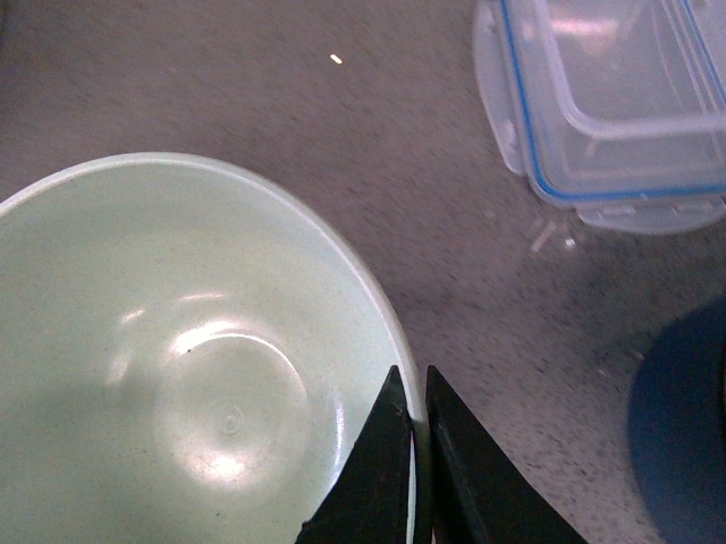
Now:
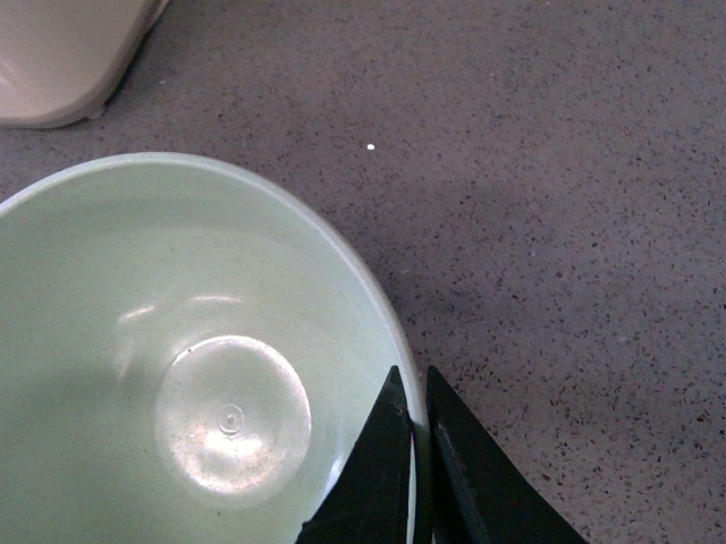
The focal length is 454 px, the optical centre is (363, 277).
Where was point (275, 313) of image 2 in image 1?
moved
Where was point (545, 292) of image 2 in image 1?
hidden
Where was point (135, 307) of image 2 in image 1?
moved
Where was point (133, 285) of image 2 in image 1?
moved
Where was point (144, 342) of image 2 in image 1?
moved
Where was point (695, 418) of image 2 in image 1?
hidden
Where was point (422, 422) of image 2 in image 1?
on the gripper
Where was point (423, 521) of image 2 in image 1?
on the gripper
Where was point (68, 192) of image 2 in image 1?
on the gripper
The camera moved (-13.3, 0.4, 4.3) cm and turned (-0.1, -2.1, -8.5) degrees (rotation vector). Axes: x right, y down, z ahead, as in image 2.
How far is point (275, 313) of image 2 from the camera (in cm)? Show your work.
Same point in image 1: it moved, so can't triangulate
Depth by eye ≈ 14.2 cm
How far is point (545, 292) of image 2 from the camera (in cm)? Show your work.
Same point in image 1: hidden, so can't triangulate
Depth by eye ≈ 21.9 cm
